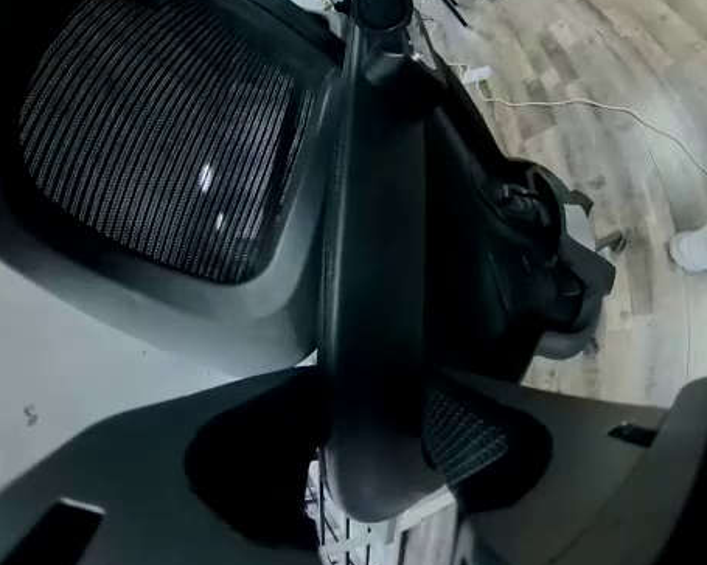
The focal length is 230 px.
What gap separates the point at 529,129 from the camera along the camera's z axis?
31.56 inches

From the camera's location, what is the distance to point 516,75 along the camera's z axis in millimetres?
795

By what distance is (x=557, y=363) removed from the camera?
720mm

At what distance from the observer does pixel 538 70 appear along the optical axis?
26.74 inches

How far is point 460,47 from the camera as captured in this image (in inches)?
44.26

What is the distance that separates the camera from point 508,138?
0.91 metres

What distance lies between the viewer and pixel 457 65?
117.7cm

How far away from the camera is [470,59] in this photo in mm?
1065

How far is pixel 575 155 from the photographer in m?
0.63
